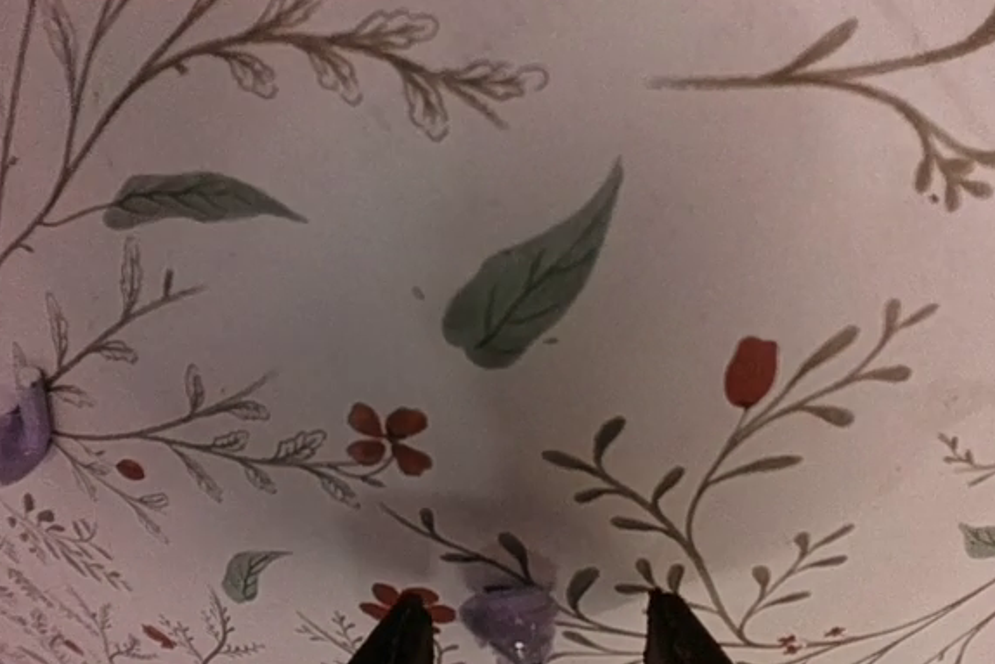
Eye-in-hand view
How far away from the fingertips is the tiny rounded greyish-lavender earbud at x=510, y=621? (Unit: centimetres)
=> 0.6 cm.
